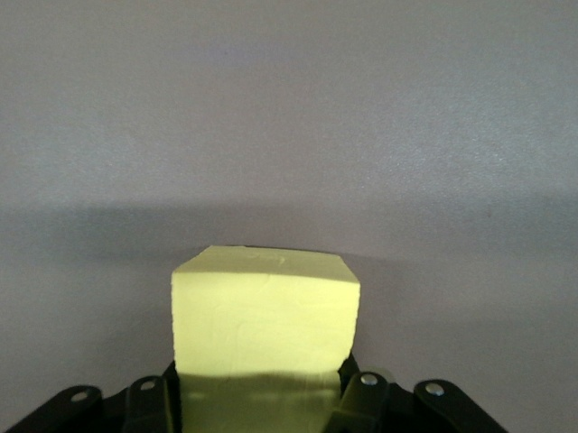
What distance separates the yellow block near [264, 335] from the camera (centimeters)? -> 11.4 cm
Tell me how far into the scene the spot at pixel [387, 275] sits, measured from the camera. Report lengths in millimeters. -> 176 mm
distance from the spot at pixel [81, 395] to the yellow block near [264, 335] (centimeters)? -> 5.7 cm
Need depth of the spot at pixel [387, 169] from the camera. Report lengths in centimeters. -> 17.2 cm
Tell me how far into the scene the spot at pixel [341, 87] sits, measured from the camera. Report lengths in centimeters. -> 17.0 cm
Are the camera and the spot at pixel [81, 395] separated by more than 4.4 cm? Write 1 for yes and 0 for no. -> 1
